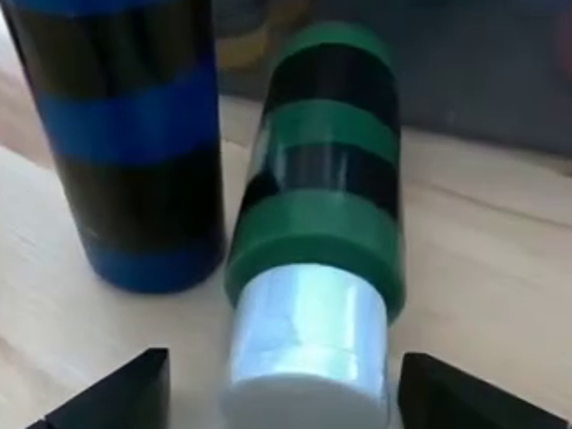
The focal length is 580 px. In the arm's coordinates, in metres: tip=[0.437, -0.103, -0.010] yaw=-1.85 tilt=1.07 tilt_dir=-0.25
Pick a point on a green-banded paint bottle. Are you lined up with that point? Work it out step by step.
Green-banded paint bottle: pixel (315, 203)
Spot straight below the gripper: (293, 374)
Offset right in the picture ≈ 0.004 m
Offset up in the picture ≈ 0.018 m
Picture right, in the arm's axes = (cos(yaw), sin(yaw)) = (cos(-1.85), sin(-1.85)) = (-0.276, -0.961)
Picture up, in the arm's axes = (-sin(yaw), cos(yaw)) = (0.961, -0.276)
Move = offset right × picture right + offset up × picture up = 0.004 × (-0.276, -0.961) + 0.018 × (0.961, -0.276) = (0.016, -0.009) m
Target = tip + move = (0.437, -0.103) + (0.016, -0.009) = (0.453, -0.112) m
Length of the move = √(0.016² + (-0.009)²) = 0.018 m
Lined up (within 0.02 m)? 0.018 < 0.02, so yes
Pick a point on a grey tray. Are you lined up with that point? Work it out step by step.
Grey tray: pixel (518, 78)
Spot straight below the gripper: (293, 374)
Offset right in the picture ≈ 0.060 m
Offset up in the picture ≈ 0.073 m
Picture right, in the arm's axes = (cos(yaw), sin(yaw)) = (cos(-1.85), sin(-1.85)) = (-0.276, -0.961)
Picture up, in the arm's axes = (-sin(yaw), cos(yaw)) = (0.961, -0.276)
Move = offset right × picture right + offset up × picture up = 0.060 × (-0.276, -0.961) + 0.073 × (0.961, -0.276) = (0.054, -0.078) m
Target = tip + move = (0.437, -0.103) + (0.054, -0.078) = (0.491, -0.181) m
Length of the move = √(0.054² + (-0.078)²) = 0.095 m
Lined up (within 0.02 m)? 0.095 ≥ 0.02, so no
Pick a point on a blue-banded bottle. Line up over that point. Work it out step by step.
Blue-banded bottle: pixel (119, 133)
Spot straight below the gripper: (293, 374)
Offset right in the picture ≈ -0.028 m
Offset up in the picture ≈ 0.023 m
Picture right, in the arm's axes = (cos(yaw), sin(yaw)) = (cos(-1.85), sin(-1.85)) = (-0.276, -0.961)
Picture up, in the arm's axes = (-sin(yaw), cos(yaw)) = (0.961, -0.276)
Move = offset right × picture right + offset up × picture up = -0.028 × (-0.276, -0.961) + 0.023 × (0.961, -0.276) = (0.030, 0.021) m
Target = tip + move = (0.437, -0.103) + (0.030, 0.021) = (0.467, -0.082) m
Length of the move = √(0.030² + 0.021²) = 0.037 m
Lined up already (within 0.02 m)? 0.037 ≥ 0.02, so no
